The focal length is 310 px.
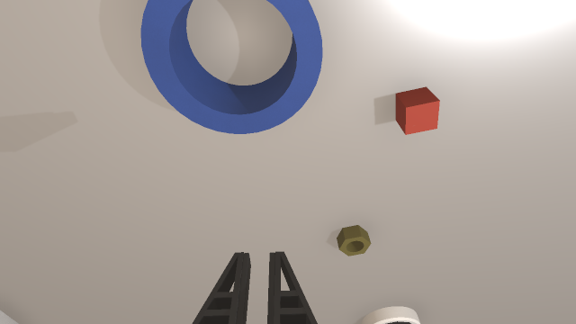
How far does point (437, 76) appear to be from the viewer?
25.2 cm

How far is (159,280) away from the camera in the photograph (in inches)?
15.97

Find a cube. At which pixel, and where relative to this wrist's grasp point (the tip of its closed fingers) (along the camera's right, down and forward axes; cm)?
(417, 110), offset (11.0, -7.5, 12.8)

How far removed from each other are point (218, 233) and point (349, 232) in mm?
150

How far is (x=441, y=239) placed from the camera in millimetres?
382

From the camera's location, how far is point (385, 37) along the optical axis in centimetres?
23.1

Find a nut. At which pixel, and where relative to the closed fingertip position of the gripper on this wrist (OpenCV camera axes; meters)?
(353, 235), offset (0.083, 0.047, 0.235)

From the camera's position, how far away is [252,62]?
0.780 feet

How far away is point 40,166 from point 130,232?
11.0cm

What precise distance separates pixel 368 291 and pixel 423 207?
17.2cm

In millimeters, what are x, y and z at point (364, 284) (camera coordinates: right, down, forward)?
(107, 172, 436)

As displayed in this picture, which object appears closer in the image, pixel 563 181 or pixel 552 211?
pixel 563 181

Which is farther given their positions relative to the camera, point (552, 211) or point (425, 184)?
point (552, 211)

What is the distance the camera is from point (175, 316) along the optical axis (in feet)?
1.521

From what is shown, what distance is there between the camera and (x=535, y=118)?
0.281 meters

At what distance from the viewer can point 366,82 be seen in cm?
25.2

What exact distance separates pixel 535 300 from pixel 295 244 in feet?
1.349

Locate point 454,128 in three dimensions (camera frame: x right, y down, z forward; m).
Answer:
(0.152, -0.031, 0.283)

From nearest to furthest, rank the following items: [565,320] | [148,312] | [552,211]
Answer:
[552,211] < [148,312] < [565,320]
